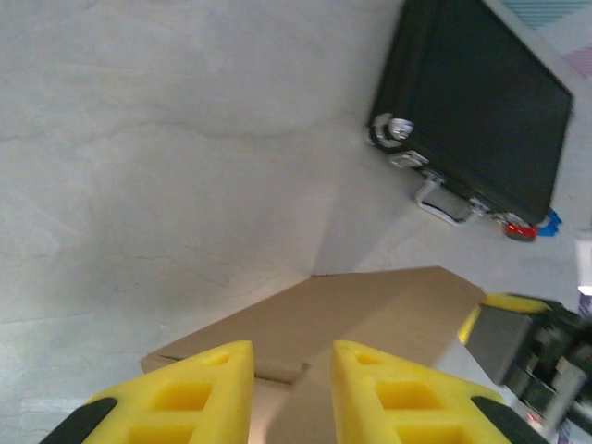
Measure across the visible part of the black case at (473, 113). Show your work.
True size ≈ 20.9 cm
Edge pixels: (450, 190), (502, 22)
Size in pixels = √((502 − 450)² + (190 − 22)²) = 176 px
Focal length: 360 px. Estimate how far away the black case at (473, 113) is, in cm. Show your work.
Depth = focal length × true size ÷ size in pixels = 360 × 20.9 ÷ 176 = 42.7 cm
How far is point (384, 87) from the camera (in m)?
0.405
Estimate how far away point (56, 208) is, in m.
0.282
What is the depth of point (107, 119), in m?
0.297
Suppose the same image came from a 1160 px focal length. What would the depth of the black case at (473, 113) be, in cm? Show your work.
Depth = focal length × true size ÷ size in pixels = 1160 × 20.9 ÷ 176 = 137.8 cm
